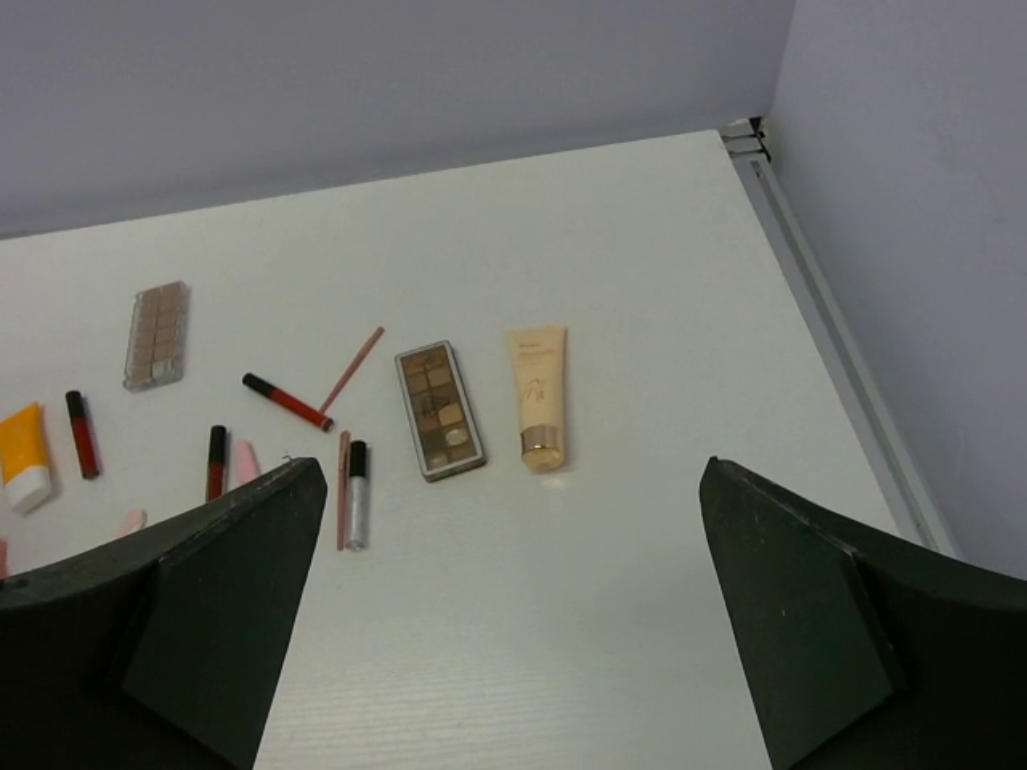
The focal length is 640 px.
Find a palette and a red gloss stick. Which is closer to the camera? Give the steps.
Palette: pixel (446, 441), depth ~ 51.2 cm
Red gloss stick: pixel (76, 405), depth ~ 58.3 cm
Depths: 51.2 < 58.3
Answer: palette
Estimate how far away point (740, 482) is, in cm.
12.3
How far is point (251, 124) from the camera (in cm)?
69.3
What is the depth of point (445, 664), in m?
0.421
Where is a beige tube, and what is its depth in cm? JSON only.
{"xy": [536, 348], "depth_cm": 54.6}
